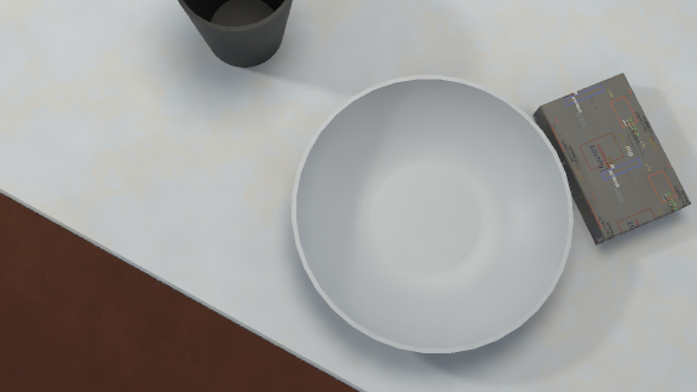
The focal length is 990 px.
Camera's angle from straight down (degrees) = 11
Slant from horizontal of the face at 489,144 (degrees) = 35
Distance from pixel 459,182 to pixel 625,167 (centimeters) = 11.3
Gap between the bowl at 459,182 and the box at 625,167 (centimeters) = 1.6
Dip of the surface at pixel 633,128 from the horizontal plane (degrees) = 0
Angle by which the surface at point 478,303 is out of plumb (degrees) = 56
